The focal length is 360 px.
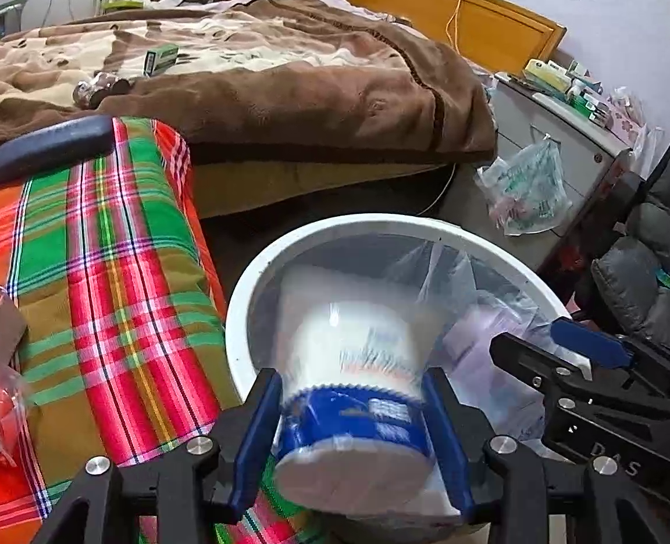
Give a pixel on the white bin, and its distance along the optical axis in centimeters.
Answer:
(266,278), 23.1 centimeters

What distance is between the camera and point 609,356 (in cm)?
15.5

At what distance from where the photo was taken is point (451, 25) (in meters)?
1.15

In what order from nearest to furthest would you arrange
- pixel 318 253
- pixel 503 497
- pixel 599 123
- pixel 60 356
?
pixel 503 497
pixel 60 356
pixel 318 253
pixel 599 123

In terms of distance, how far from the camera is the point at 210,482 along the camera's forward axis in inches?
2.68

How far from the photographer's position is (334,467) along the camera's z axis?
0.09 meters

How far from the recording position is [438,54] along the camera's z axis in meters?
0.91

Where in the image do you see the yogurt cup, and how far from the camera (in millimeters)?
(353, 400), 93 millimeters

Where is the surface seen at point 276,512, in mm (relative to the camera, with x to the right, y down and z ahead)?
(-27, 105, 130)

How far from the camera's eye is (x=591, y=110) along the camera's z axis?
2.464 ft

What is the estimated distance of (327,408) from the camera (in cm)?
9.1

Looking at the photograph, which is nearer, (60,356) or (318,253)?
(60,356)

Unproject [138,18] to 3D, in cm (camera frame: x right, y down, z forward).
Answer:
(-86.3, -109.1, 107.4)

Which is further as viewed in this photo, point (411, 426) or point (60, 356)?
point (60, 356)

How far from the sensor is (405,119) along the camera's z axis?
0.76 metres

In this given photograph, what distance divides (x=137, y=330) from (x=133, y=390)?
1.39 inches

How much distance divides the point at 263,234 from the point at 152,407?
771 mm

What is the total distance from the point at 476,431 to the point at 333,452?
0.04 m

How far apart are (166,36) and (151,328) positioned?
1161mm
